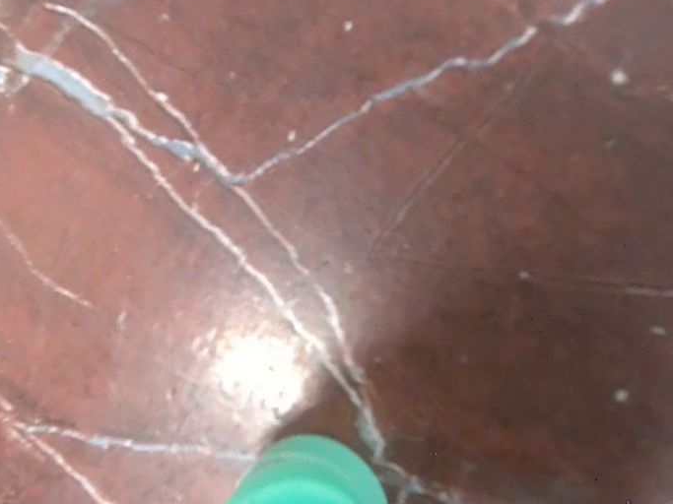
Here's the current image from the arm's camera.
Distance from the spot at pixel column 379, row 413 to the spot at pixel column 204, row 501 in cm? ~3.8 centimeters
Of the two, the spot at pixel column 204, row 501 and the spot at pixel column 598, row 266, which one is farther back? the spot at pixel column 204, row 501
For the log: distance between the spot at pixel column 123, row 416 and the spot at pixel column 214, row 294 in cm? ~3.0 centimeters
From where this photo was taken, how far away is the spot at pixel column 379, row 413 in cm? ~11.4 centimeters
how far the spot at pixel column 194, row 285 from the spot at pixel column 128, row 343
Use cm. ~1.8 centimeters
Taking 20 centimeters as the threshold, is the spot at pixel column 128, row 343 beyond it from the camera? (Y/N) N
How far into the scene is the spot at pixel column 214, row 294, counting from the camera in cm? ~11.7 centimeters
Give the depth of the spot at pixel column 123, row 416 relative to the camera. Use cm. ~12.7 centimeters
